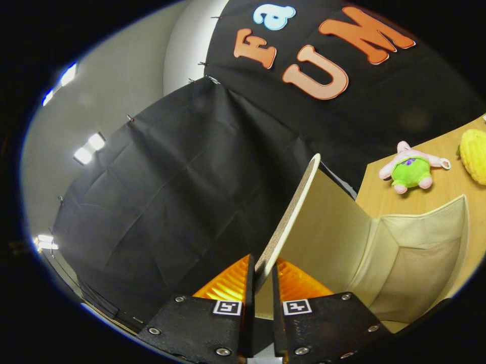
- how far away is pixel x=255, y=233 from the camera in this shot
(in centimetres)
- Around 77.6 cm.
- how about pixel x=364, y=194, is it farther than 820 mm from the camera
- no
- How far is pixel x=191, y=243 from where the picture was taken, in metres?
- Roughly 0.721 m from the viewpoint.
